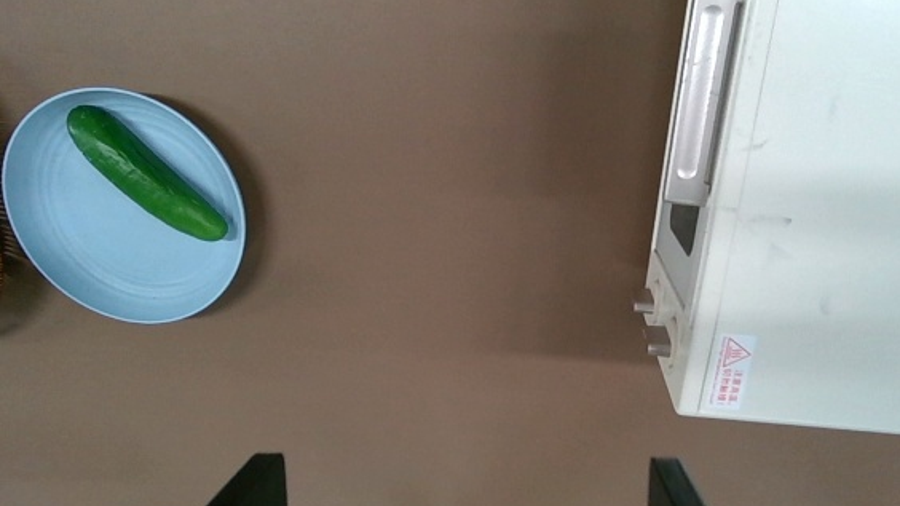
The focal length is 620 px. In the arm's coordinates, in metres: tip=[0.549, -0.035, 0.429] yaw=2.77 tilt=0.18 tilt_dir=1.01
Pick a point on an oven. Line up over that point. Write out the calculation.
Oven: pixel (862, 150)
Going straight down, the gripper lands at: (523, 163)
Offset right in the image ≈ 0.200 m
Offset up in the image ≈ 0.041 m
Image right, in the arm's axes = (cos(yaw), sin(yaw)) = (cos(2.77), sin(2.77)) = (-0.932, 0.363)
Image up, in the arm's axes = (-sin(yaw), cos(yaw)) = (-0.363, -0.932)
Move = offset right × image right + offset up × image up = 0.200 × (-0.932, 0.363) + 0.041 × (-0.363, -0.932) = (-0.201, 0.034) m
Goal = tip + move = (0.549, -0.035) + (-0.201, 0.034) = (0.348, -0.001) m
Distance to move = √((-0.201)² + 0.034²) = 0.204 m
Lined up before moving (within 0.02 m)? 0.204 ≥ 0.02, so no
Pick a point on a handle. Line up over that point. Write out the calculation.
Handle: pixel (702, 102)
Going straight down, the gripper lands at: (523, 163)
Offset right in the image ≈ 0.111 m
Offset up in the image ≈ 0.068 m
Image right, in the arm's axes = (cos(yaw), sin(yaw)) = (cos(2.77), sin(2.77)) = (-0.932, 0.363)
Image up, in the arm's axes = (-sin(yaw), cos(yaw)) = (-0.363, -0.932)
Move = offset right × image right + offset up × image up = 0.111 × (-0.932, 0.363) + 0.068 × (-0.363, -0.932) = (-0.128, -0.023) m
Goal = tip + move = (0.549, -0.035) + (-0.128, -0.023) = (0.421, -0.058) m
Distance to move = √((-0.128)² + (-0.023)²) = 0.130 m
Lined up before moving (within 0.02 m)? 0.130 ≥ 0.02, so no
